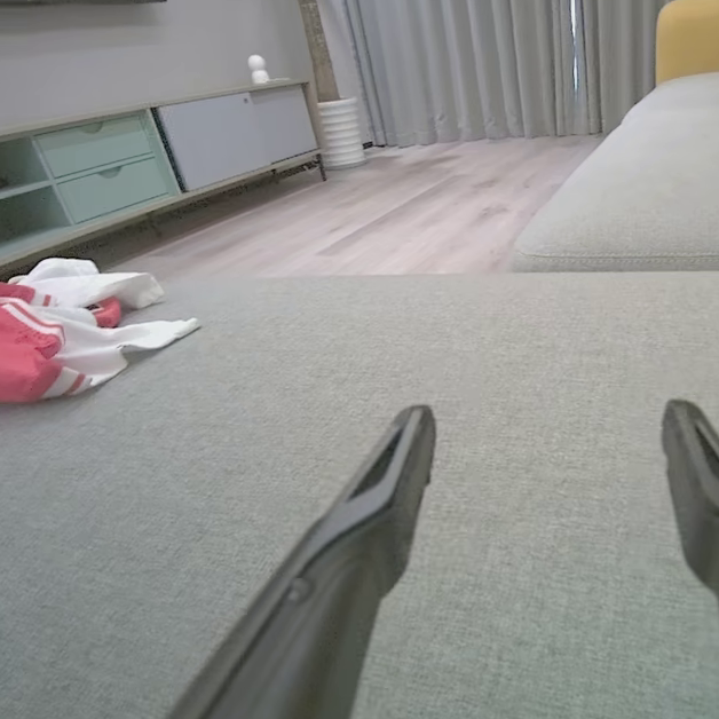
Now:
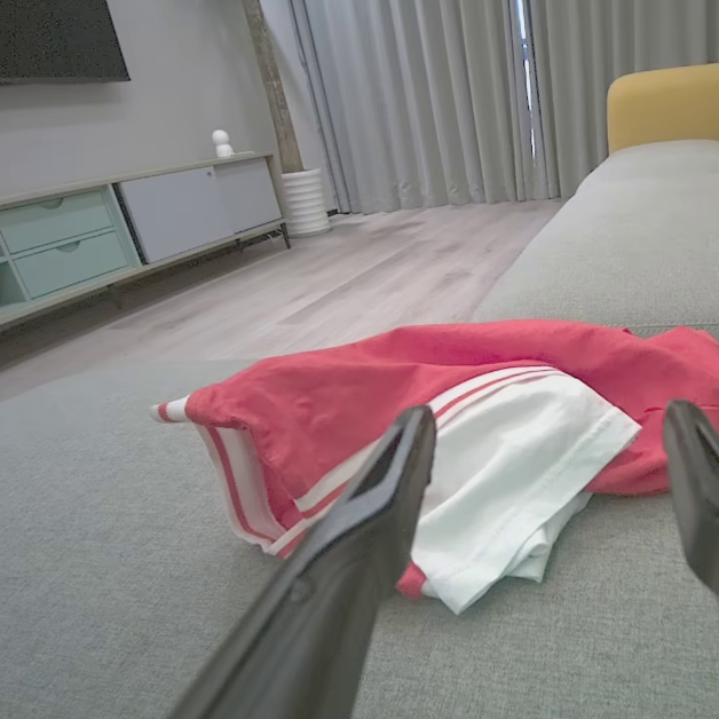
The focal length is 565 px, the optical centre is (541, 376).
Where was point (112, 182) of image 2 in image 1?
[151, 107]
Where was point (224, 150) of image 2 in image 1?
[260, 76]
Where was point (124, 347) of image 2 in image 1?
[166, 274]
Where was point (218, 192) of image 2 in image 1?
[254, 120]
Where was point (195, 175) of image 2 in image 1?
[231, 102]
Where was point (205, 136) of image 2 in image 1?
[241, 61]
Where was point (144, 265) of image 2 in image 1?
[183, 193]
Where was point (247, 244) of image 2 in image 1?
[283, 175]
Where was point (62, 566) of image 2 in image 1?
[116, 458]
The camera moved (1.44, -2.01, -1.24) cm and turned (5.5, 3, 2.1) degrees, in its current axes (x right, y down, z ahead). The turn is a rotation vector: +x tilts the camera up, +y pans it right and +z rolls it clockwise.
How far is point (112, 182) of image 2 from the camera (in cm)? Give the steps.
In image 1: (151, 107)
Lens distortion: too large to triangulate
Estimated depth ≈ 202.2 cm
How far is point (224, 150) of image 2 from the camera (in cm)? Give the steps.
In image 1: (260, 76)
Lens distortion: small
With the camera's turn undone = (260, 76) rotated by (-5.5, -3, -2.1) degrees = (226, 146)
Disparity in y = 146 - 150 = -4 px, too small to triangulate
Estimated depth ≈ 281.9 cm
